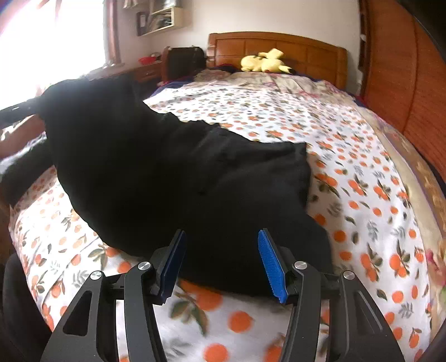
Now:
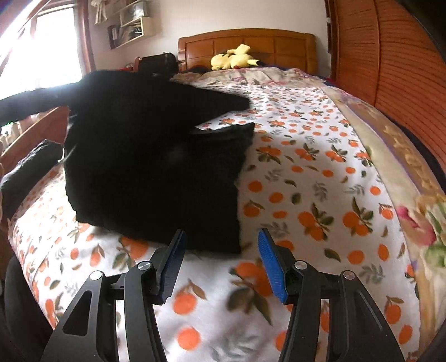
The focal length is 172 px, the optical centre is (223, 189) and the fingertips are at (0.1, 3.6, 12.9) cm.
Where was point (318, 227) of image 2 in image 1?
[372, 268]
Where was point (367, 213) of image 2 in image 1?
[406, 255]
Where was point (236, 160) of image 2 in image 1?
[301, 188]
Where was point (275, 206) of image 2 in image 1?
[340, 245]
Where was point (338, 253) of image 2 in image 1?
[385, 293]
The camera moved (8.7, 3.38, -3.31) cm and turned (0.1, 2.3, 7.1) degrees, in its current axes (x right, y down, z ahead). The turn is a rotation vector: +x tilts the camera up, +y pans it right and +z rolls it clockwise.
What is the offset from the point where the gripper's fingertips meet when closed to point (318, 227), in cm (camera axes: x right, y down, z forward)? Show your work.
Match in image 1: (372, 268)
Lens distortion: too large to triangulate
Depth by eye ≈ 18.3 cm
Right of the camera ≈ 11.6 cm
Down from the camera ≈ 4.6 cm
From the fingertips = (right, down, depth) − fingertips = (11.6, 4.6, 18.3) − (0.1, 3.6, 12.9) = (11.5, 1.0, 5.4) cm
Would the fingertips close on that exact spot? no
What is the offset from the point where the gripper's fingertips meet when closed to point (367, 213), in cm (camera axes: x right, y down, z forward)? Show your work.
Match in image 1: (406, 255)
Lens distortion: too large to triangulate
Depth by eye ≈ 17.1 cm
Right of the camera ≈ 19.7 cm
Down from the camera ≈ 3.2 cm
From the fingertips = (right, down, depth) − fingertips = (19.7, 3.2, 17.1) − (0.1, 3.6, 12.9) = (19.6, -0.4, 4.2) cm
Would the fingertips close on that exact spot? no
